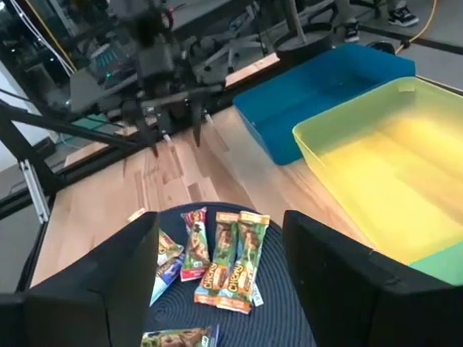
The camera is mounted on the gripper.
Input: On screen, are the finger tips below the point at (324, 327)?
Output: no
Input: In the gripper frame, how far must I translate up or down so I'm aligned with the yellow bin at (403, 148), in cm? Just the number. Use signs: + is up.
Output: -7.8
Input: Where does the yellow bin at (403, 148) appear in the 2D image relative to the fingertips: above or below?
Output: above
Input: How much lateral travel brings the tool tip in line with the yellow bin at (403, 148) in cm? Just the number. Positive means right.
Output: +28.6
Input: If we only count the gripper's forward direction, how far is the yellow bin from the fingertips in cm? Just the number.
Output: 33.6
